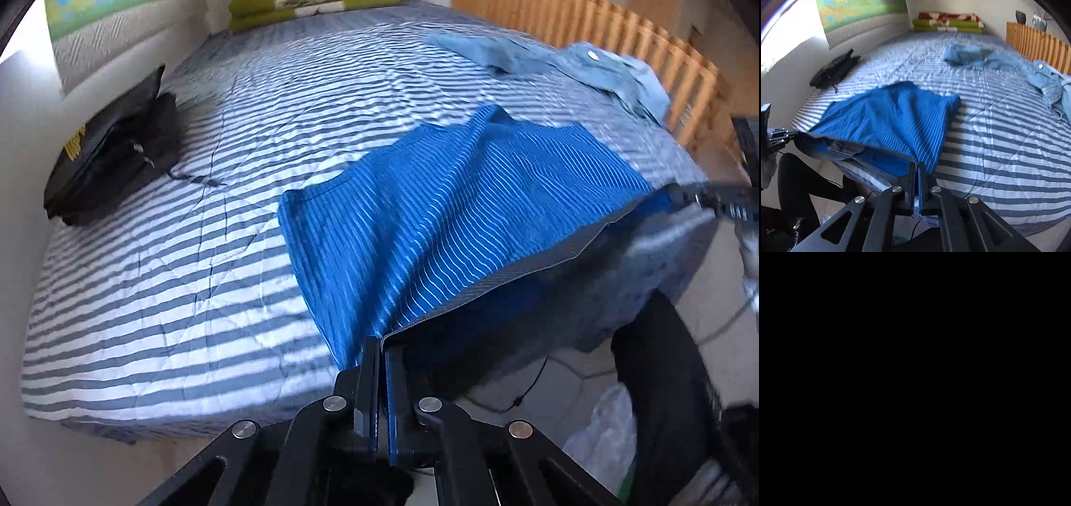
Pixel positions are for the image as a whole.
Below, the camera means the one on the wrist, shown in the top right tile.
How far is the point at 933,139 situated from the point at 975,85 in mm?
211

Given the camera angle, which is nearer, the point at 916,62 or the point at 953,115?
the point at 953,115

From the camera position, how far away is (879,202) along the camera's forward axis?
0.062 meters

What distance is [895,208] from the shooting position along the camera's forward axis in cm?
6.3

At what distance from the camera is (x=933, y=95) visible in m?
0.241

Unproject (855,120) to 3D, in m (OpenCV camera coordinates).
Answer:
(-0.118, -0.028, 0.206)

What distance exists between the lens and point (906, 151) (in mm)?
151

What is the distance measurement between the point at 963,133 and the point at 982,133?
0.035 meters

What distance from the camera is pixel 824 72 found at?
1.317ft

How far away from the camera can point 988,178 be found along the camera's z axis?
14.1cm

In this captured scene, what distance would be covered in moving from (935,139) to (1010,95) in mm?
253

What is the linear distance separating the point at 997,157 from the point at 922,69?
334 mm

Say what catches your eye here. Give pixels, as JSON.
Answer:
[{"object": "denim garment", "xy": [1047, 81]}, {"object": "slatted wooden rail", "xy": [1036, 46]}]

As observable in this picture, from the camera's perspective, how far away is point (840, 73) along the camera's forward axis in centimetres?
45.9

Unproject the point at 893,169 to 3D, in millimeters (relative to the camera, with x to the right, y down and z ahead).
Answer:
(-29, 45, 148)

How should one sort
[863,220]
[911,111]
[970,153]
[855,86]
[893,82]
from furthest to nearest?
1. [855,86]
2. [893,82]
3. [911,111]
4. [970,153]
5. [863,220]

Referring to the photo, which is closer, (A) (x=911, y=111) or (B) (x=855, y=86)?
(A) (x=911, y=111)

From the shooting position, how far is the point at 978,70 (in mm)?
301
